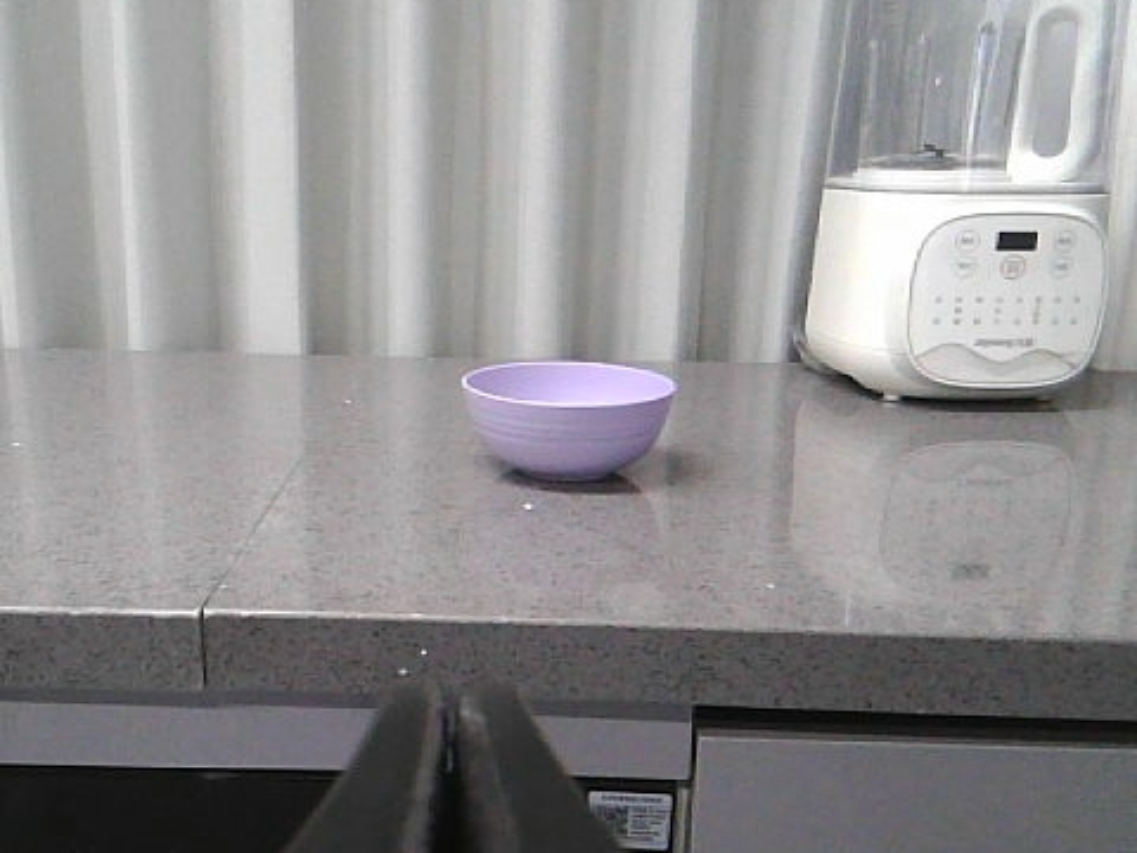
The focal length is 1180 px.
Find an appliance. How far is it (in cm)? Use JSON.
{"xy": [962, 219], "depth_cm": 88.4}
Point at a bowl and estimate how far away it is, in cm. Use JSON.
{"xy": [567, 420], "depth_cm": 68.5}
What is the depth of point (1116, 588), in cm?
57.5
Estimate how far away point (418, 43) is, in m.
1.061
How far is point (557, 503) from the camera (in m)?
0.694
